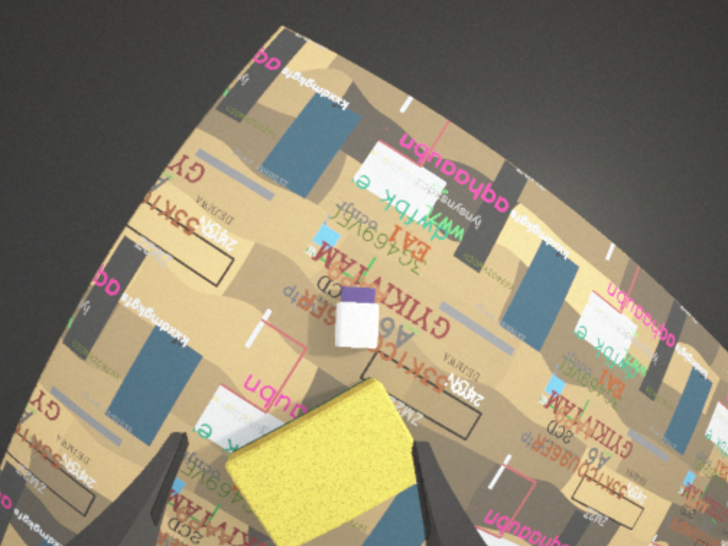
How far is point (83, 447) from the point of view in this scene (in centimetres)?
25.4

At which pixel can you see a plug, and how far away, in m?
[357,318], 0.282 m

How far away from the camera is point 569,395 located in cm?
30.8

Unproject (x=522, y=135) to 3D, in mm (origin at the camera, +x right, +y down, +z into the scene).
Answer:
(480, -418, 1273)

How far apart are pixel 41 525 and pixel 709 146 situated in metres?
2.146

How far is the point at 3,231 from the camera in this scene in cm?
101.9

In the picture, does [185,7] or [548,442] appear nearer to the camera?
[548,442]

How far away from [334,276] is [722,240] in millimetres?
1777

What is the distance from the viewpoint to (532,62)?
4.332 feet

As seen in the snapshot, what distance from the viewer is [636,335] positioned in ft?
1.059

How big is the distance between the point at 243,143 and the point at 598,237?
27.8 centimetres

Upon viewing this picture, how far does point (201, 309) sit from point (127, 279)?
56 mm

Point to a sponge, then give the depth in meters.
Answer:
(325, 465), 0.249 meters

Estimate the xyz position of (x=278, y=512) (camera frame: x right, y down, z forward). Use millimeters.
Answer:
(-50, 143, 241)

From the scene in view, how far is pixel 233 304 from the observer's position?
0.282m

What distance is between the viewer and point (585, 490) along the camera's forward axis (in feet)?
0.987

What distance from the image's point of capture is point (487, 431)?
0.295m
